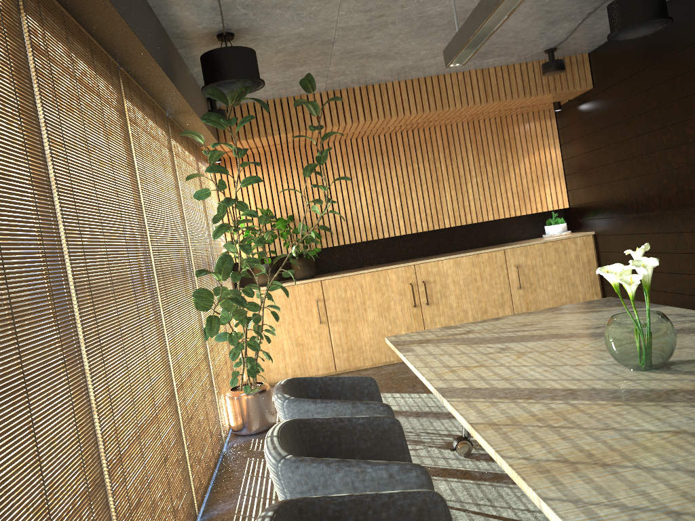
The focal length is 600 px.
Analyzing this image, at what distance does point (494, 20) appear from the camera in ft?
12.1

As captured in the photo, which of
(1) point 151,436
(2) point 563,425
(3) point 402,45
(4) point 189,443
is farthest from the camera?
(3) point 402,45

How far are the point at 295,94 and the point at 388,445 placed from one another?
16.9ft

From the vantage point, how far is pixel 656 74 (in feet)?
20.3

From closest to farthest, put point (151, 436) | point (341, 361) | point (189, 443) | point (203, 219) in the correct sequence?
1. point (151, 436)
2. point (189, 443)
3. point (203, 219)
4. point (341, 361)

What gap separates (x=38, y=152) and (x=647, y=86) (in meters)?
6.12

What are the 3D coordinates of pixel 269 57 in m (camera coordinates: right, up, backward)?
(-0.73, 1.89, -5.59)

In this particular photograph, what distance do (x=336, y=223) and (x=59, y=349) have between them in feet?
20.4

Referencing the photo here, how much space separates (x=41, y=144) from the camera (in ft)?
8.05

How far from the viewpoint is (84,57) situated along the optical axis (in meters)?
3.23

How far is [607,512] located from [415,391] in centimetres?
493

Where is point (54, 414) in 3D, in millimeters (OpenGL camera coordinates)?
(-1052, -555, -2162)

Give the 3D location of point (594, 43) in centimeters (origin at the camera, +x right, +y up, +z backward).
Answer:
(288, 253, -701)

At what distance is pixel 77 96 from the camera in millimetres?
2998

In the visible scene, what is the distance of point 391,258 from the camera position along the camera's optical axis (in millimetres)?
8649

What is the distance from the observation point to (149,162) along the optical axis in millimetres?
4371

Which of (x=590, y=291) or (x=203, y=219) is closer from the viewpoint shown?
(x=203, y=219)

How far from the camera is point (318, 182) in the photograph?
8.33 meters

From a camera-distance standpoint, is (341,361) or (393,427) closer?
(393,427)

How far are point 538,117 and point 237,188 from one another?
14.3 ft

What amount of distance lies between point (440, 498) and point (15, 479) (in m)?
1.34

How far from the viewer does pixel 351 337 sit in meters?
7.82

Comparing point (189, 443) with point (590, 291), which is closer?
point (189, 443)
